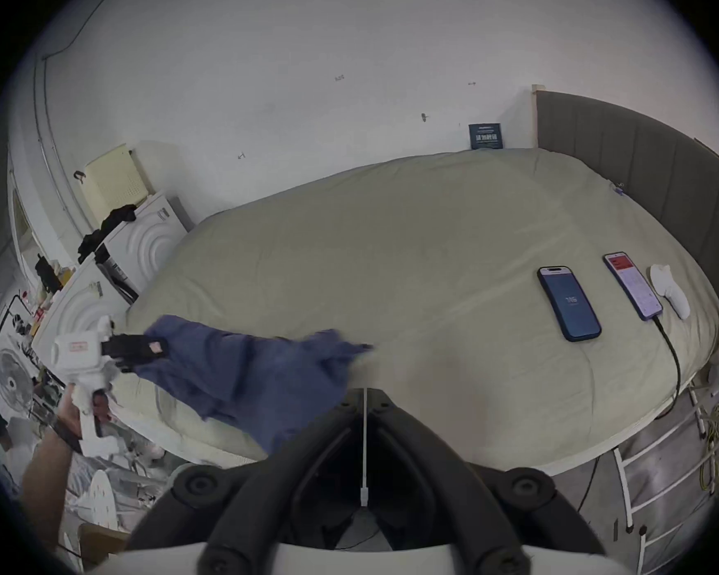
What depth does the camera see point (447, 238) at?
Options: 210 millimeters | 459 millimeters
459 millimeters
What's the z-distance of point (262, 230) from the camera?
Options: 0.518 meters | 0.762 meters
0.762 meters
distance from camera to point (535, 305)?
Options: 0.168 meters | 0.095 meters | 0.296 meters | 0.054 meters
0.296 meters
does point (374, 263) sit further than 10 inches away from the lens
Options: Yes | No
Yes
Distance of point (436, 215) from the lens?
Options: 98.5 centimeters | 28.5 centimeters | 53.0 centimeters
53.0 centimeters
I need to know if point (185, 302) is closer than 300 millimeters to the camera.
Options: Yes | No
No
